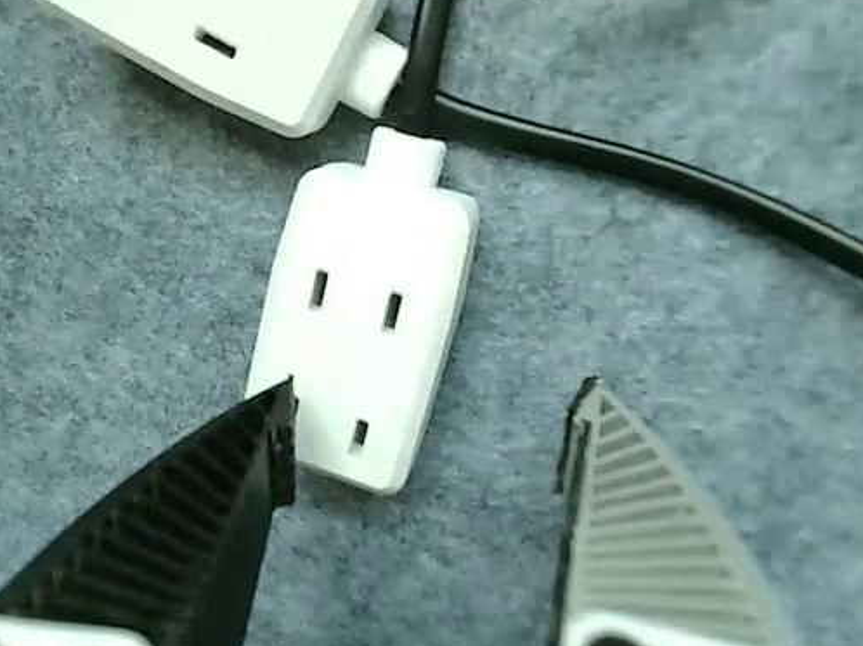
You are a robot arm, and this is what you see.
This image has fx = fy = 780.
The estimate for the length of the white rectangular plastic outlet socket is 0.060 meters.
In camera coordinates, the white rectangular plastic outlet socket has a depth of 0.131 meters.
Side to side, the width of the white rectangular plastic outlet socket is about 0.033 meters.
